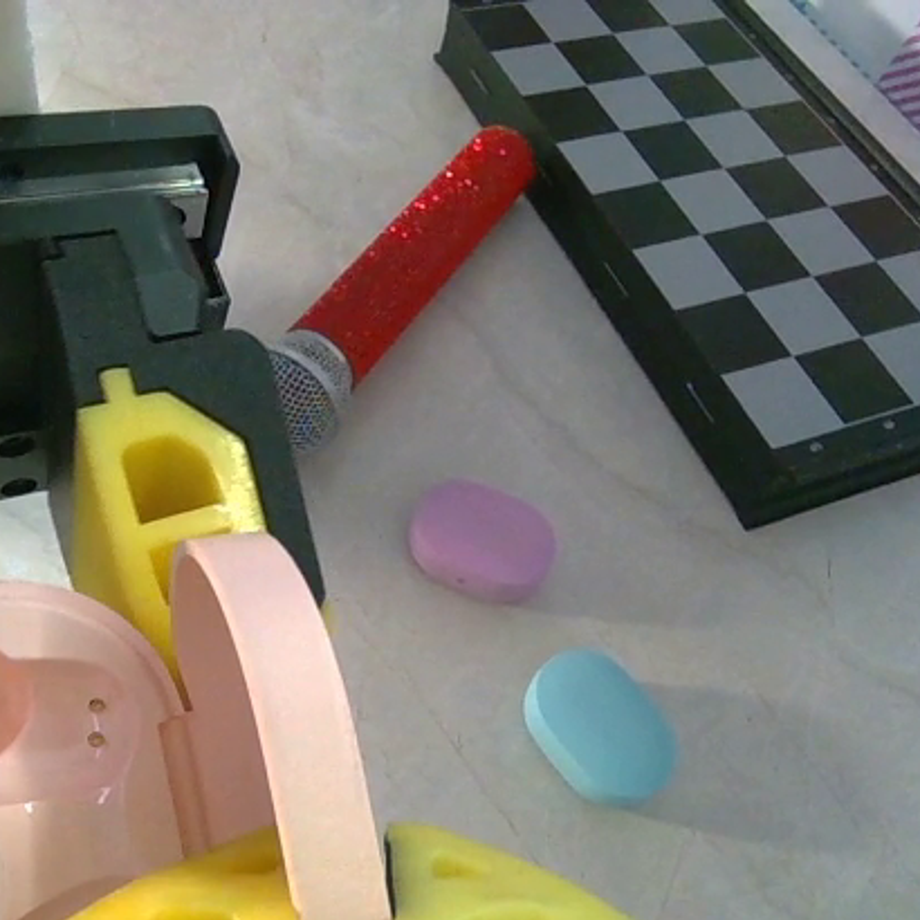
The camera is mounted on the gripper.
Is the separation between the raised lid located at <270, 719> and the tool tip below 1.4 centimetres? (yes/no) No
